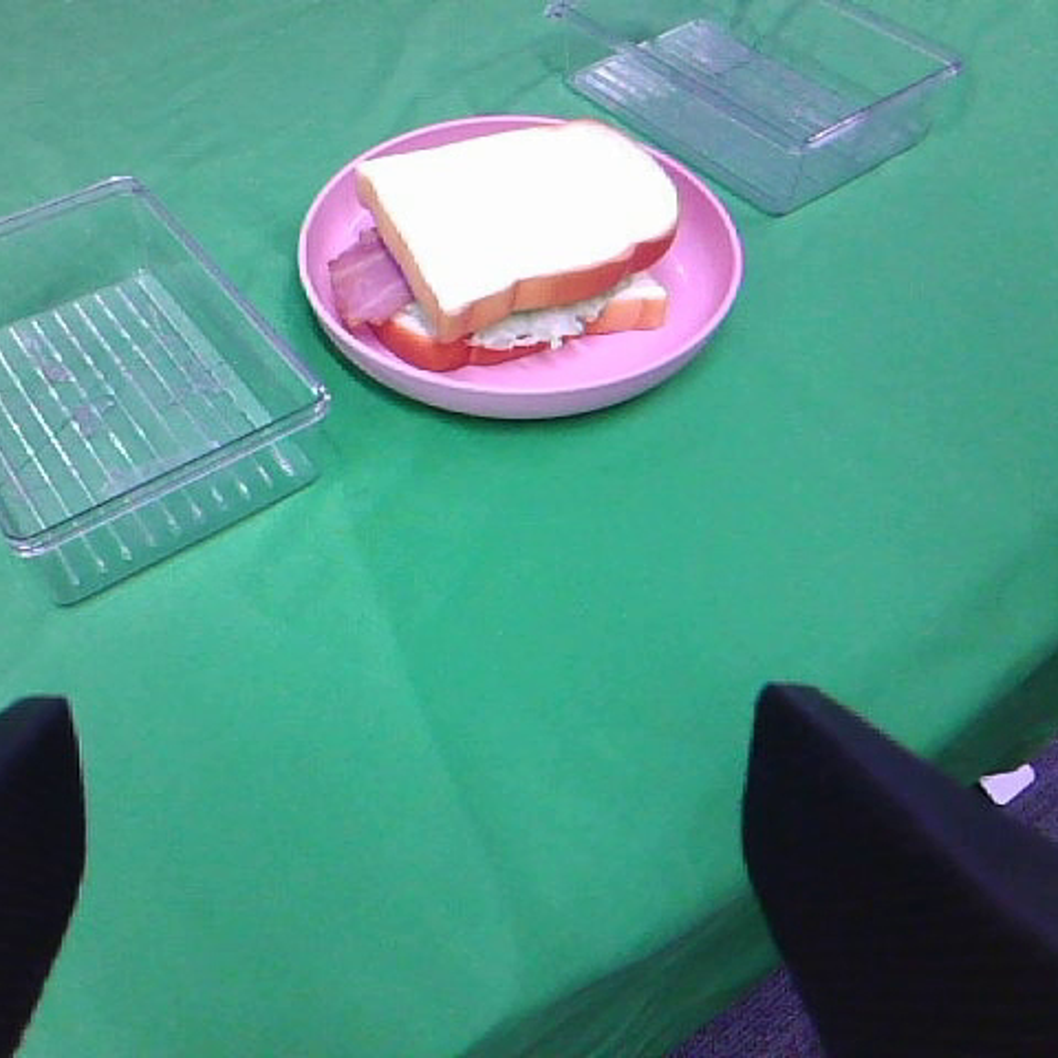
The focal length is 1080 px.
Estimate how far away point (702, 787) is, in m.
0.38
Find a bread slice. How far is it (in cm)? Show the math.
Location: (525, 219)
Opposite edges: (393, 255), (662, 171)
Size in the image = sqrt((662 - 393)^2 + (255 - 171)^2) = 282 px
True size ≈ 13.8 cm
Depth = focal length * true size / size in the image = 1080 * 13.8 / 282 = 52.9 cm
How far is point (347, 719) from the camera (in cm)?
39.3
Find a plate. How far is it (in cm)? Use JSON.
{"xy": [594, 373], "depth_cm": 49.9}
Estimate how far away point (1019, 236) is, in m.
0.57
